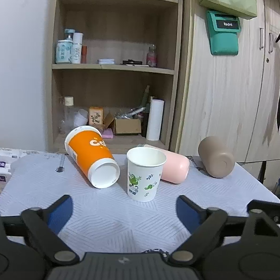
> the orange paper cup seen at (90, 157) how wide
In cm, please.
around 7.0 centimetres
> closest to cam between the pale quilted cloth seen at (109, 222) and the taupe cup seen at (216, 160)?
the pale quilted cloth
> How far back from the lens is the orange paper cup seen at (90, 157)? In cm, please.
around 36.8 centimetres
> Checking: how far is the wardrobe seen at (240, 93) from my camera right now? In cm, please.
around 71.1 centimetres
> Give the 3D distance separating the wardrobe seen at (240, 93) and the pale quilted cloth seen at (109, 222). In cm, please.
around 75.1 centimetres
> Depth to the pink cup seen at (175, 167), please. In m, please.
around 0.390 metres
